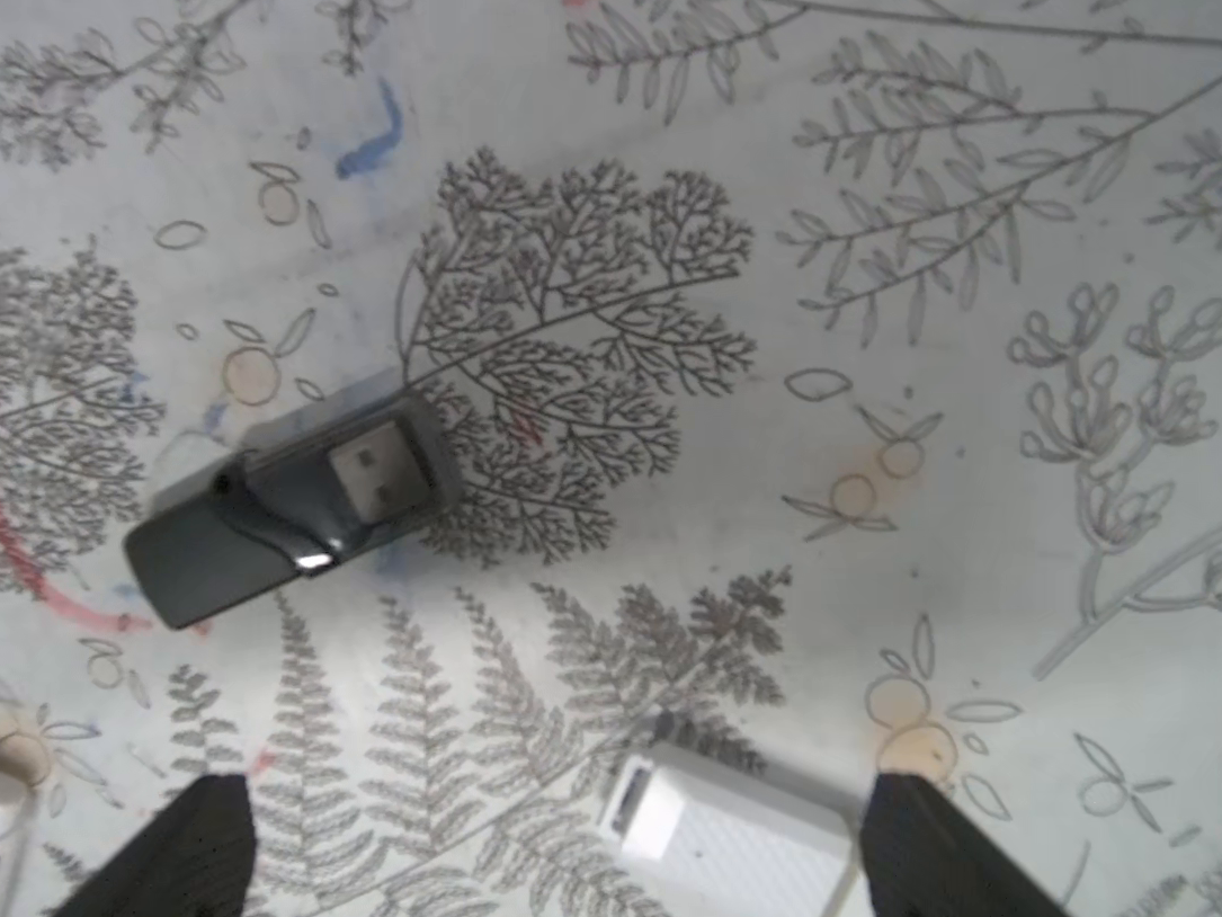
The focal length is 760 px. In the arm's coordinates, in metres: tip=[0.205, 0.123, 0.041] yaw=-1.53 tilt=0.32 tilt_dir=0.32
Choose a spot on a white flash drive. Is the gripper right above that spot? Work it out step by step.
White flash drive: at (728, 848)
Going straight down, the gripper lands at: (579, 680)
Offset right in the picture ≈ 0.026 m
Offset up in the picture ≈ -0.028 m
Picture right, in the arm's axes = (cos(yaw), sin(yaw)) = (cos(-1.53), sin(-1.53)) = (0.041, -0.999)
Picture up, in the arm's axes = (-sin(yaw), cos(yaw)) = (0.999, 0.041)
Move = offset right * picture right + offset up * picture up = 0.026 * (0.041, -0.999) + (-0.028) * (0.999, 0.041) = (-0.027, -0.027) m
Goal = tip + move = (0.205, 0.123) + (-0.027, -0.027) = (0.178, 0.096) m
Length of the move = sqrt((-0.027)^2 + (-0.027)^2) = 0.038 m
Lined up (within 0.02 m)? 0.038 >= 0.02, so no
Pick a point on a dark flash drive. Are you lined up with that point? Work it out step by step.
Dark flash drive: at (294, 509)
Going straight down, the gripper lands at: (579, 680)
Offset right in the picture ≈ -0.043 m
Offset up in the picture ≈ 0.030 m
Picture right, in the arm's axes = (cos(yaw), sin(yaw)) = (cos(-1.53), sin(-1.53)) = (0.041, -0.999)
Picture up, in the arm's axes = (-sin(yaw), cos(yaw)) = (0.999, 0.041)
Move = offset right * picture right + offset up * picture up = -0.043 * (0.041, -0.999) + 0.030 * (0.999, 0.041) = (0.028, 0.044) m
Goal = tip + move = (0.205, 0.123) + (0.028, 0.044) = (0.233, 0.167) m
Length of the move = sqrt(0.028^2 + 0.044^2) = 0.052 m
Lined up (within 0.02 m)? 0.052 >= 0.02, so no
